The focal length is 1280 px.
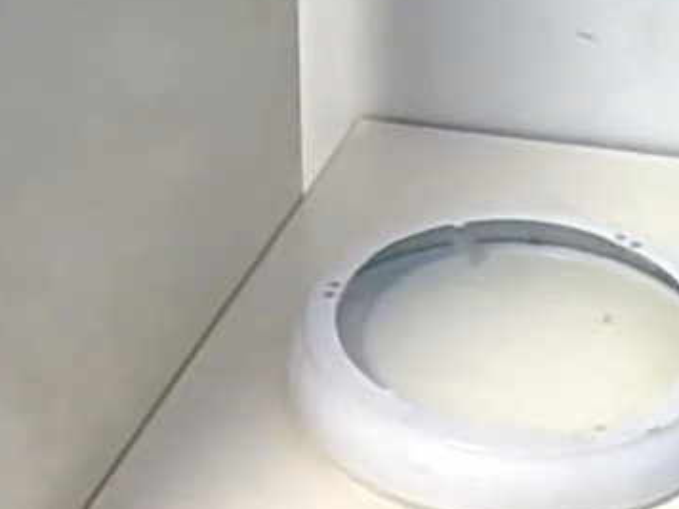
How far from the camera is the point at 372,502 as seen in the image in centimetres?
52.3

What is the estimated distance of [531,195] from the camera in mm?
749

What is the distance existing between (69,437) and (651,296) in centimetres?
29.6

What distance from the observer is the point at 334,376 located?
0.543 meters

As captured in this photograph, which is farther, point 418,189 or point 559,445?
point 418,189

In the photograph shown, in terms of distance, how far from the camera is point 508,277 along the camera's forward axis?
662 millimetres

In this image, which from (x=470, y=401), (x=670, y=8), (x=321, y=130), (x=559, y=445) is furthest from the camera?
(x=321, y=130)

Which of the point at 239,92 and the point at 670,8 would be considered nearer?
the point at 239,92

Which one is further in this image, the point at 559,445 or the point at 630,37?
the point at 630,37

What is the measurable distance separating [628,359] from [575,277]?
6.9 centimetres

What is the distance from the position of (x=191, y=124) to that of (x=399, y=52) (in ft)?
0.839

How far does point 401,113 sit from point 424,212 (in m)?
0.091

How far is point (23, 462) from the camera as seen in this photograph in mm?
470

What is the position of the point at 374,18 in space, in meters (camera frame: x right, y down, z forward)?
(0.022, -0.145, 0.785)

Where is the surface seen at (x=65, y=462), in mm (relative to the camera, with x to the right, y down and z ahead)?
(-109, 82, 504)

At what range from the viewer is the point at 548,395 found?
580mm

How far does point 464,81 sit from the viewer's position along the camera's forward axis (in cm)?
79.4

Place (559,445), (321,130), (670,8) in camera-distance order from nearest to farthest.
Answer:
1. (559,445)
2. (670,8)
3. (321,130)

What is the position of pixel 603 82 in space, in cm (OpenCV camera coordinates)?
(15.9, -10.3, 76.9)

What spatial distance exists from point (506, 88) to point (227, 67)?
250mm

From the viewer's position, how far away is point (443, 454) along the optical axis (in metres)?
0.506

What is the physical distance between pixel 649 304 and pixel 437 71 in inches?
9.24

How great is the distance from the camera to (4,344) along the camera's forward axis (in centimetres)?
44.4
